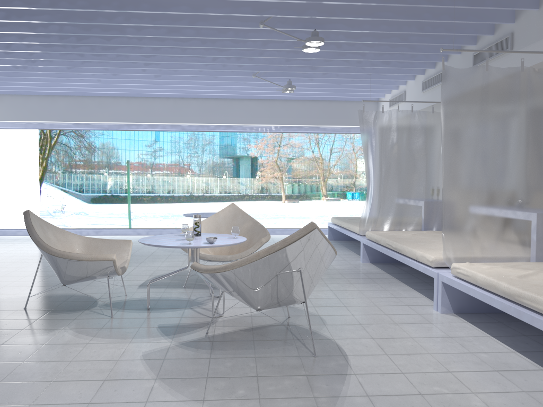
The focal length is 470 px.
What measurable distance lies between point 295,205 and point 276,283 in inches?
300

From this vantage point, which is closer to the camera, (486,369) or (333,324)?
(486,369)

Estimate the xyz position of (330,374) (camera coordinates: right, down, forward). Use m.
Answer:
(0.30, 0.87, 2.39)

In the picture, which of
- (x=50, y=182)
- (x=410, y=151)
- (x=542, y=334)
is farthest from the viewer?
(x=50, y=182)

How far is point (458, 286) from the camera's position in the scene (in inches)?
127

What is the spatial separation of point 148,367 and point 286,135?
815cm

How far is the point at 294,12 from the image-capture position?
13.7ft

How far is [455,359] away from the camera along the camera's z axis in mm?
2620

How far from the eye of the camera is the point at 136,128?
27.5 feet

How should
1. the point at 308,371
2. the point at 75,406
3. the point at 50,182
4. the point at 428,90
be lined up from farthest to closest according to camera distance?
the point at 50,182 → the point at 428,90 → the point at 308,371 → the point at 75,406

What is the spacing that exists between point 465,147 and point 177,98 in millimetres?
5853

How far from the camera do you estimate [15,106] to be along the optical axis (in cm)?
810

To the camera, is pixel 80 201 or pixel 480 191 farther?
pixel 80 201

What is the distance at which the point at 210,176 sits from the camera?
33.3 ft

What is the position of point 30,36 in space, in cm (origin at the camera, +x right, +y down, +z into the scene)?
(-258, -178, 503)

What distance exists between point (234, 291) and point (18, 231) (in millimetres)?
7024

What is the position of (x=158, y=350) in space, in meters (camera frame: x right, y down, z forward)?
(-0.66, 0.85, 2.73)

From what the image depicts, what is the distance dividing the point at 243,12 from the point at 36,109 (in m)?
5.51

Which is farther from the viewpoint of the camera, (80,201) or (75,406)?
(80,201)

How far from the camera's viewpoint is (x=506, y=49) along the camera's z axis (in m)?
4.44

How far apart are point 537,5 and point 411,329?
296 centimetres

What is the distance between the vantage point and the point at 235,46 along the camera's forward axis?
17.0 feet

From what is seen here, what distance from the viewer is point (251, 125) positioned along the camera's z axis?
851 cm
